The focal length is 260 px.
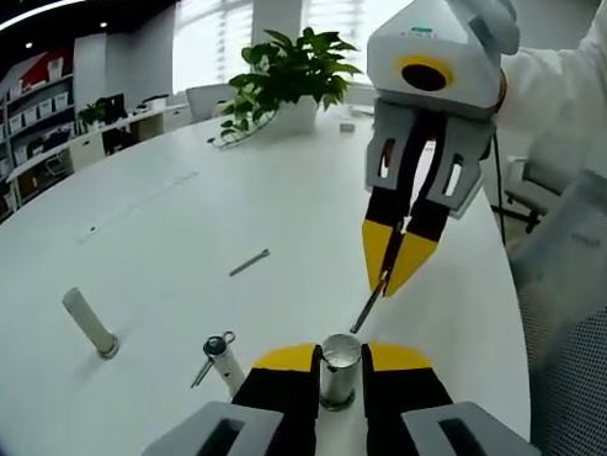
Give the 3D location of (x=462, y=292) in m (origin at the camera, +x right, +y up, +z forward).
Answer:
(0.158, -0.066, 0.222)

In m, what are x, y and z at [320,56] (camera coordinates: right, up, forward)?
(0.037, 0.534, 0.686)

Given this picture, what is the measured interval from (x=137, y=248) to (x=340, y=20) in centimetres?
266.1

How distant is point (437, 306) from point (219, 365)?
0.630 ft

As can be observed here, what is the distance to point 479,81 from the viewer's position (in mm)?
88

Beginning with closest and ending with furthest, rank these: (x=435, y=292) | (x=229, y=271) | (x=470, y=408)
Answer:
(x=470, y=408) → (x=435, y=292) → (x=229, y=271)

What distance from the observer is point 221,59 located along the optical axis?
111.16 inches

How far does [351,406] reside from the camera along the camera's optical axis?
14.2 centimetres

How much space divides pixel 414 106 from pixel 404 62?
4.9cm

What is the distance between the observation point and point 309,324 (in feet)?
0.67

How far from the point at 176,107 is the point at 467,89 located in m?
3.39

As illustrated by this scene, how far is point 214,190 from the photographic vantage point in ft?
1.42

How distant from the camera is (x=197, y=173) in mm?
518

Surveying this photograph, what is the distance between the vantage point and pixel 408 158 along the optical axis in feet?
0.50

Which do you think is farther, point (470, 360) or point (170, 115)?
point (170, 115)

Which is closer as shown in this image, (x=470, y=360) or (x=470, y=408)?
(x=470, y=408)

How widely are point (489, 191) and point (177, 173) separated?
2.46 m

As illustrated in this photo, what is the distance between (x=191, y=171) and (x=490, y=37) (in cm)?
56.2

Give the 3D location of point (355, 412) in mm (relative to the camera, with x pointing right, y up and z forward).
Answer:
(30, -120, 137)

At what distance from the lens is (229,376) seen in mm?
126

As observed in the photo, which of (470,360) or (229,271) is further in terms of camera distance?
(229,271)

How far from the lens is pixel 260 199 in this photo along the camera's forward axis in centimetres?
39.9

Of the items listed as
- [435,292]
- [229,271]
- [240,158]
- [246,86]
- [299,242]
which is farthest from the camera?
[246,86]
